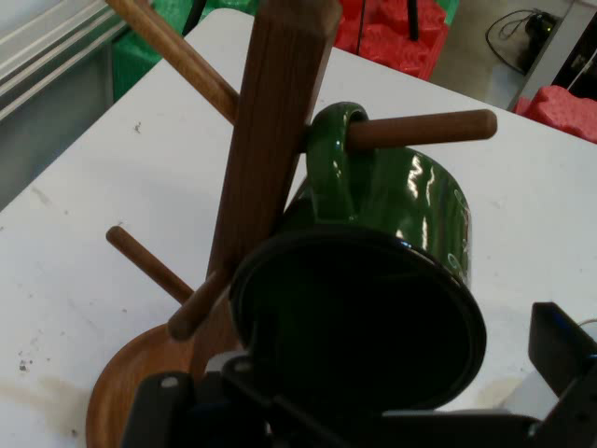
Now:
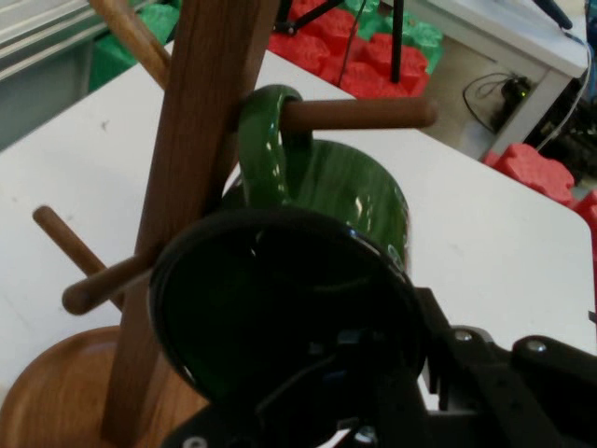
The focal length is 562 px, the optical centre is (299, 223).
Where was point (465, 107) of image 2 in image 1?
[489, 51]
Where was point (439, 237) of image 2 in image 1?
[478, 194]
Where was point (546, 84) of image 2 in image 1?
[571, 17]
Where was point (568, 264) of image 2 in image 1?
out of view
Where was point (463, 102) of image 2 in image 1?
[486, 45]
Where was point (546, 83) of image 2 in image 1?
[571, 16]
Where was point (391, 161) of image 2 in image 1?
hidden
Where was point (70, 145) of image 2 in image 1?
[109, 152]
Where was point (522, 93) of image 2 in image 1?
[548, 29]
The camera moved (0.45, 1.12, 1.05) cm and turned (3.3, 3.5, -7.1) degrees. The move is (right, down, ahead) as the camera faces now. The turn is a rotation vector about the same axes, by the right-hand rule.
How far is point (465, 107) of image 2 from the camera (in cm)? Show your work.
Match in image 1: (489, 51)
Lens distortion: small
With the camera's turn undone = (489, 51) rotated by (-3.3, -3.5, 7.1) degrees = (466, 110)
Shift in y = 110 - 107 = 3 px, too small to triangulate
Depth by eye ≈ 214.4 cm
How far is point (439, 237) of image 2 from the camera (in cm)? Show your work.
Match in image 1: (478, 194)
Lens distortion: small
With the camera's turn undone = (478, 194) rotated by (-3.3, -3.5, 7.1) degrees = (441, 246)
Shift in y = 246 - 237 = 9 px, too small to triangulate
Depth by eye ≈ 62.9 cm
